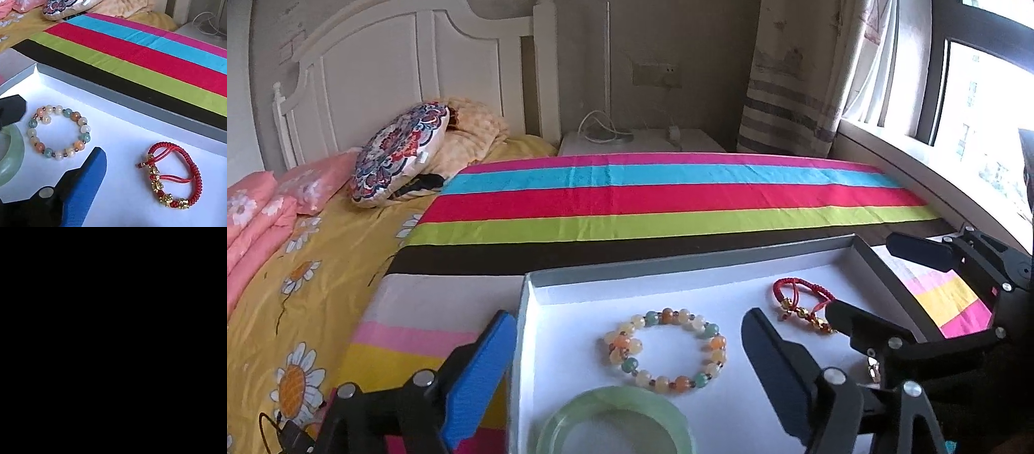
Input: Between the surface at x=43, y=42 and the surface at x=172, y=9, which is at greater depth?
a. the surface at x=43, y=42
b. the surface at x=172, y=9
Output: b.
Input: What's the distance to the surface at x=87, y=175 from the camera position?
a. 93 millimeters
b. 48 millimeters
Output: a.
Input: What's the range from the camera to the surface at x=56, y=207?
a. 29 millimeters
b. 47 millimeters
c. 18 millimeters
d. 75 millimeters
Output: d.
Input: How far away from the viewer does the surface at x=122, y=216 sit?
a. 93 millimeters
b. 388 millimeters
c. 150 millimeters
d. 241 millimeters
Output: c.
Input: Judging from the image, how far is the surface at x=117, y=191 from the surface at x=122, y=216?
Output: 22 millimeters
